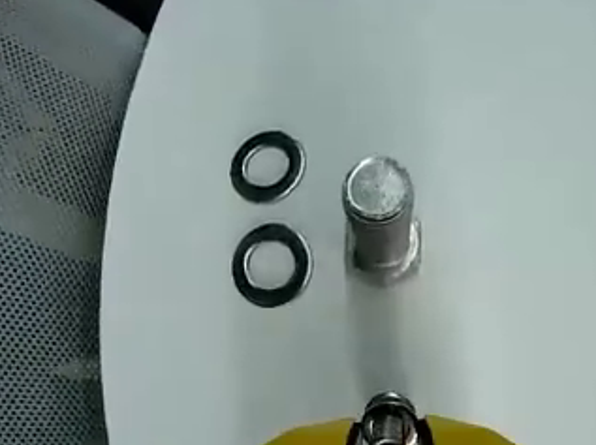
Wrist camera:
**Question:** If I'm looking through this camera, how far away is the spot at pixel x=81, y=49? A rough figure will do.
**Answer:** 21cm

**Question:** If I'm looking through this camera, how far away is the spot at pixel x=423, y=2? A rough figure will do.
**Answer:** 20cm

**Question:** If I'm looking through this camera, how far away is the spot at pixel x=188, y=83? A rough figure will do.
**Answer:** 22cm

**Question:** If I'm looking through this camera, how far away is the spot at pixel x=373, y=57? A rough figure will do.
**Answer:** 19cm

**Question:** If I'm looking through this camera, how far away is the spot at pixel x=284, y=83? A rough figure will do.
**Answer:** 20cm

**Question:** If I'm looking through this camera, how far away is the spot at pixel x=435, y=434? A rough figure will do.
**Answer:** 9cm

